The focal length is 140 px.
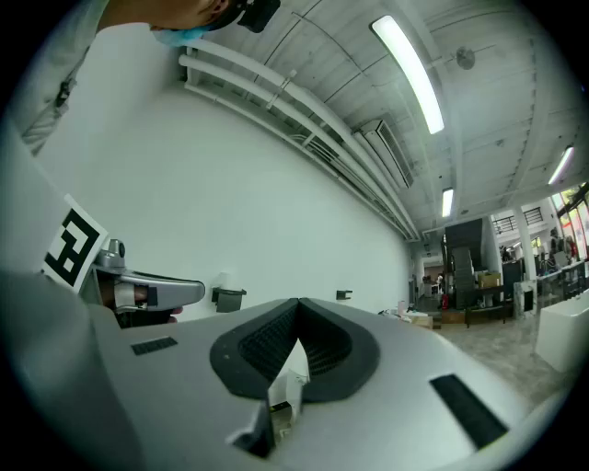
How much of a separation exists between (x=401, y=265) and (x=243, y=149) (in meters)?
3.99

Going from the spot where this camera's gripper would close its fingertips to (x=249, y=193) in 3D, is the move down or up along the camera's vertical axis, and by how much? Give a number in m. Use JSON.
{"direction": "up", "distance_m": 0.347}

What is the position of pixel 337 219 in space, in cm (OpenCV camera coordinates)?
(47.9, -15.3, 162.8)

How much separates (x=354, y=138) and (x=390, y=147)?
487 mm

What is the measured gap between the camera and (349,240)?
1683 mm

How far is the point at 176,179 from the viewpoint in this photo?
0.69 metres

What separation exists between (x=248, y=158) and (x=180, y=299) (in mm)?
1211

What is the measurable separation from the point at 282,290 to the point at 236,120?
1.58 metres

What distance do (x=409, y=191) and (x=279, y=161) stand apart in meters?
2.45

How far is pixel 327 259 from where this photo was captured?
4.466 feet

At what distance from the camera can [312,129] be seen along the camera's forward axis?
46.36 inches

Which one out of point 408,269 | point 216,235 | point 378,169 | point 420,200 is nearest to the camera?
point 216,235

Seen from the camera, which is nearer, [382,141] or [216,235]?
[216,235]

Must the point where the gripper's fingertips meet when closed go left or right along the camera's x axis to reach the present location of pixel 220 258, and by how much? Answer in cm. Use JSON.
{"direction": "left", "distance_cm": 46.4}

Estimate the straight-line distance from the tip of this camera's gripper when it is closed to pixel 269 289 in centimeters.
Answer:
91.9

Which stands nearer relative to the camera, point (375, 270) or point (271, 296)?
point (271, 296)

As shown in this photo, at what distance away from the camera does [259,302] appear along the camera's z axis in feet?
2.85

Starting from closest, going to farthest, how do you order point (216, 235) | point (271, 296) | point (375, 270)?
point (216, 235) → point (271, 296) → point (375, 270)

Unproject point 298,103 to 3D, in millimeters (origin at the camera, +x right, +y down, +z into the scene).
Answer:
(15, -1422, 1215)

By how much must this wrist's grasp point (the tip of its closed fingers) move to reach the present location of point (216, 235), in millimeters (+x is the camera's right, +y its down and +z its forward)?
(-497, -29, 695)

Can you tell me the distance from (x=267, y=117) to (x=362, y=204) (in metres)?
1.88

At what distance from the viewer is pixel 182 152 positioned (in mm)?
734

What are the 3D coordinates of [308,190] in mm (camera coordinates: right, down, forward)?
(120, -434, 1424)

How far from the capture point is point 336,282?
1.37 metres

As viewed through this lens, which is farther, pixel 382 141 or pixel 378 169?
pixel 378 169

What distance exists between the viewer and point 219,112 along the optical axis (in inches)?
37.78

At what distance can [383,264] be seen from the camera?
7.312 feet
